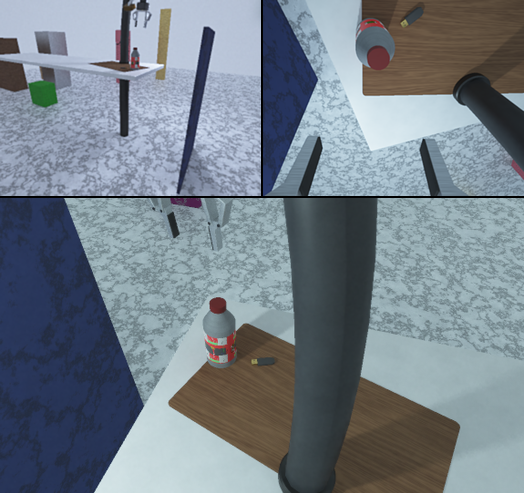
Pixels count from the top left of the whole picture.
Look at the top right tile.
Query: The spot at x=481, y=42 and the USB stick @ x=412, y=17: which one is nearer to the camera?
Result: The USB stick @ x=412, y=17
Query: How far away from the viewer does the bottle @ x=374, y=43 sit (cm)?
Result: Approx. 22.8 cm
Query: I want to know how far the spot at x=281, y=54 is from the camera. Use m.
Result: Approx. 0.746 m
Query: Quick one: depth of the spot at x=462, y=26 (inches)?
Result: Approx. 14.6 in
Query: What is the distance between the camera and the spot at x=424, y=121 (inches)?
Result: Approx. 19.9 in
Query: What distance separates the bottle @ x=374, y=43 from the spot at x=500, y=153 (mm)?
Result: Approx. 2257 mm
